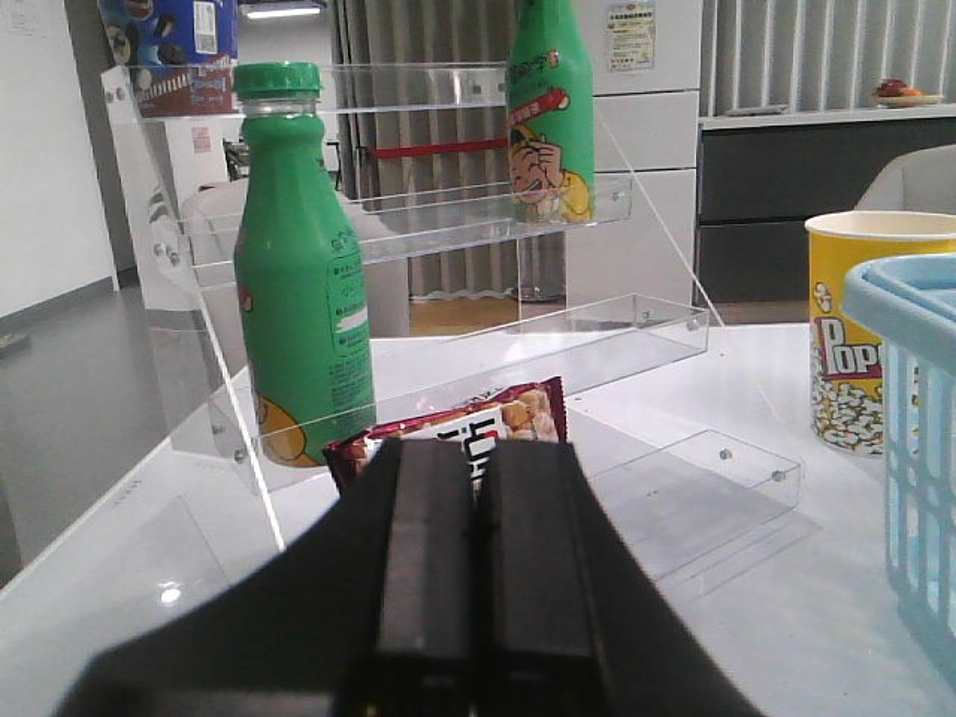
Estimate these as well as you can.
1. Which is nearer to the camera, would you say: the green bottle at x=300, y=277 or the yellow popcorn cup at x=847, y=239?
green bottle
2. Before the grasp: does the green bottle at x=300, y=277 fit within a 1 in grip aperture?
no
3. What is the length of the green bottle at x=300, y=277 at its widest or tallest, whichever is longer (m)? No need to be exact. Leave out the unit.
0.20
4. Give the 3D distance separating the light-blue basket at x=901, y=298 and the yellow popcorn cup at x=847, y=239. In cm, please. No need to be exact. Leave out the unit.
23
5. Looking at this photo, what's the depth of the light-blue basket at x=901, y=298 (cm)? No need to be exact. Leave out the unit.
33
